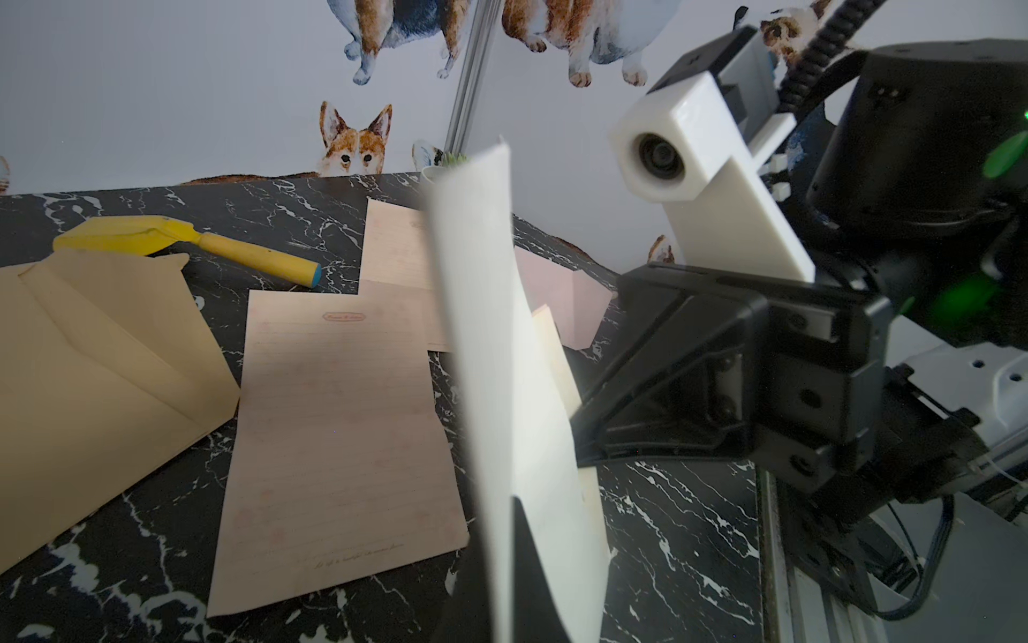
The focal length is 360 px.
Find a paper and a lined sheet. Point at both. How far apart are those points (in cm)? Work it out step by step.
Paper: pixel (340, 494), depth ≈ 23.3 cm
Lined sheet: pixel (394, 260), depth ≈ 43.1 cm
Difference in the image plane ≈ 17.1 cm
Depth difference = 43.1 - 23.3 = 19.8 cm
Straight-line distance = sqrt(difference in the image plane^2 + depth difference^2) = sqrt(17.1^2 + 19.8^2) = 26.2 cm
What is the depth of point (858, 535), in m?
0.352
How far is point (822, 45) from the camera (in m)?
0.114
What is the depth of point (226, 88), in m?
0.445
